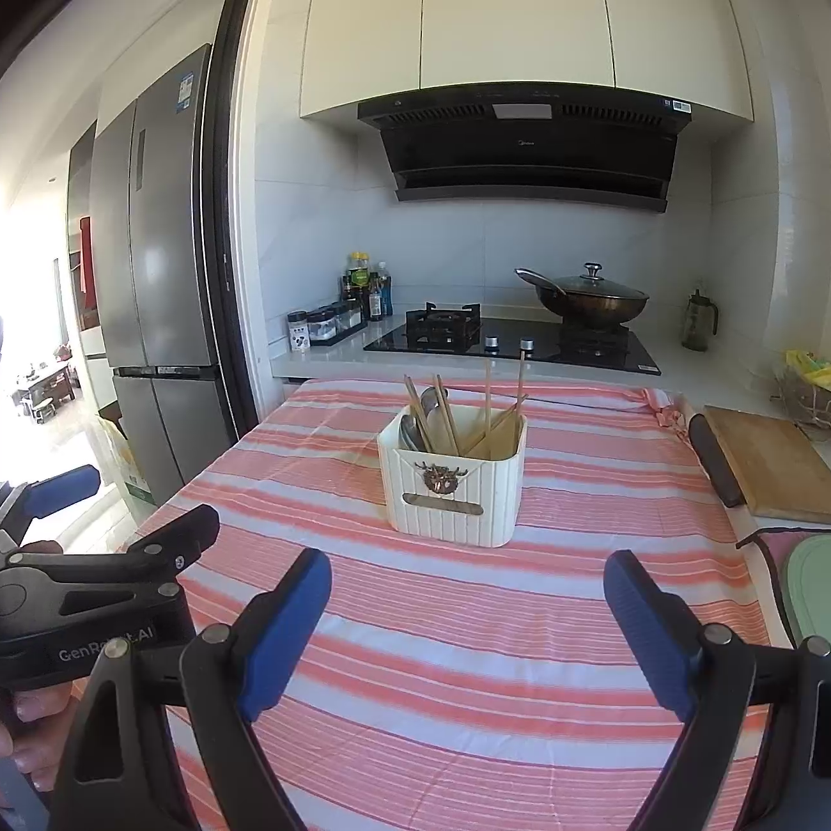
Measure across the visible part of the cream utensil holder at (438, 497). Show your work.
True span: about 15.9 cm
Edge pixels: (381, 471), (522, 483)
Span in pixels = sqrt((522 - 381)^2 + (483 - 471)^2) = 142 px
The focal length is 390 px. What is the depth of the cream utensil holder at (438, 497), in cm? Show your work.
Distance = focal length * true span / span in pixels = 390 * 15.9 / 142 = 43.7 cm
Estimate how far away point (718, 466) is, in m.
0.513
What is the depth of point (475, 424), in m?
0.514
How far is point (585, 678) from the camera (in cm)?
30.1
